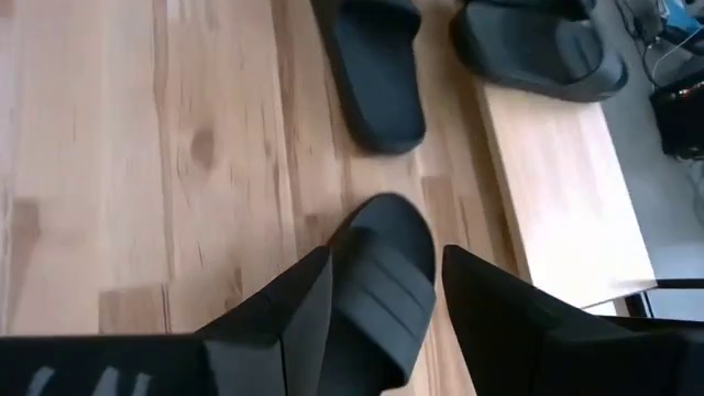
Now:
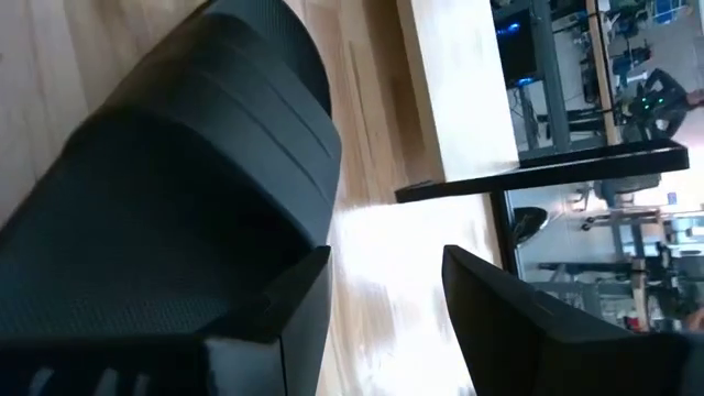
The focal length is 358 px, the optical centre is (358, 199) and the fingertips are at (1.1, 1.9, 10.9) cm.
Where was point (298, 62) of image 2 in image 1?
[411, 240]
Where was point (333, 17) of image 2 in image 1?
[446, 182]
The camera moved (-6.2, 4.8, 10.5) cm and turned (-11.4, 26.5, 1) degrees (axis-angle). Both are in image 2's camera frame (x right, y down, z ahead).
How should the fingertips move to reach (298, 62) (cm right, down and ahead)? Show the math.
In image 1: (411, 240)
Lens distortion: small
Without the rotation = (411, 240) rotated by (11.4, -26.5, -1) degrees = (241, 168)
Parallax in y = 168 − 62 = 106 px
Pixels from centre = 168 − 199 = -31 px
Depth = (focal length × move down − pixels from centre × move ahead) / parallax = (358 × 4.8 − (-31) × 10.5) / 106 = (1718.4 − (-325.5)) / 106 = 2043.9 / 106 = 19.3 cm
Right of the camera = (x − centre x) × depth / focal length = (298 − 358) × 19.3 / 358 = -3.2 cm
Down from the camera = (y − centre y) × depth / focal length = (62 − 199) × 19.3 / 358 = -7.4 cm
Offset = (right, down, depth) − fingertips = (-3.2, -7.4, 19.3) − (1.1, 1.9, 10.9) = (-4.3, -9.3, 8.4) cm
Would closing now pinch that exact spot? no
